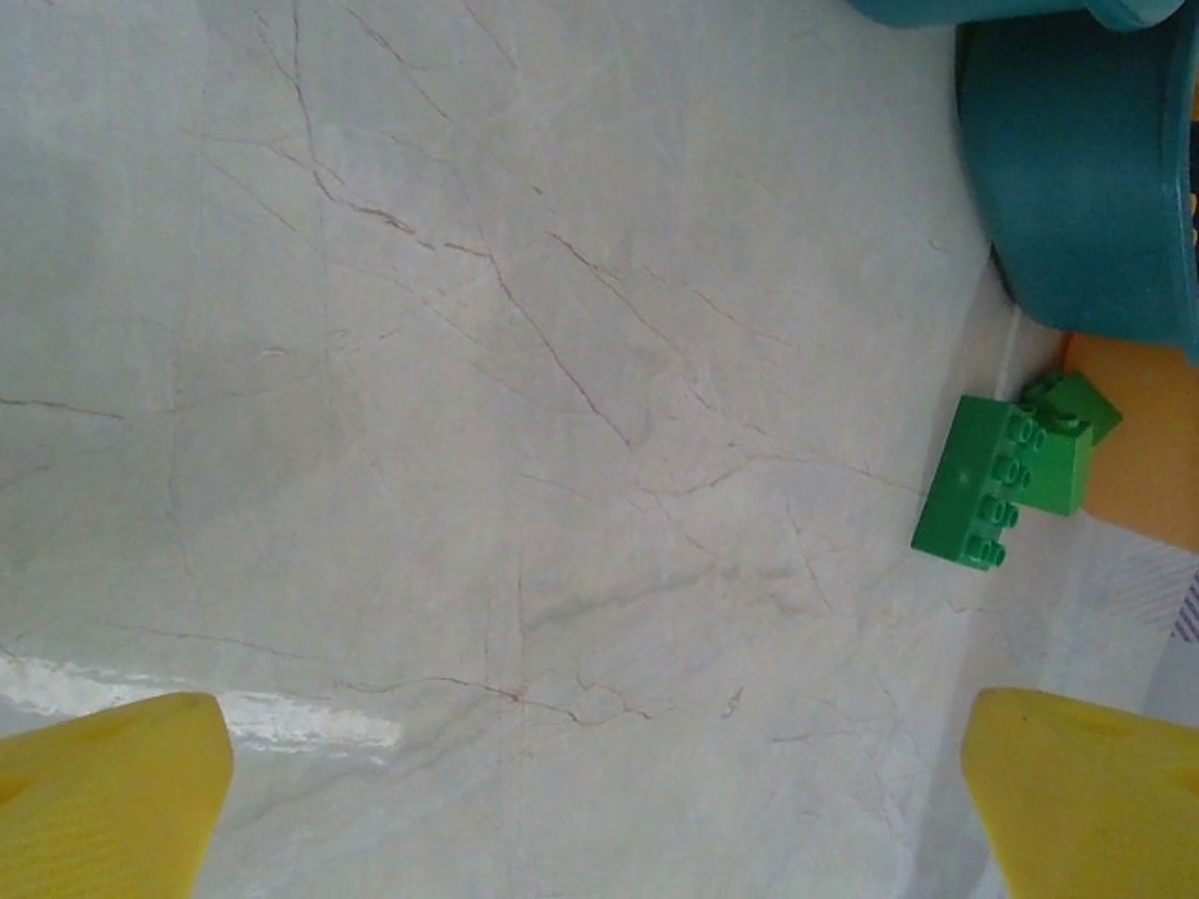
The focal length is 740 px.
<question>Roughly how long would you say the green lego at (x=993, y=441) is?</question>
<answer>Physically, the green lego at (x=993, y=441) is about 6.2 centimeters in length.</answer>
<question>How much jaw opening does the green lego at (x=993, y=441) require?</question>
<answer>The true width of the green lego at (x=993, y=441) is 3.1 centimeters.</answer>
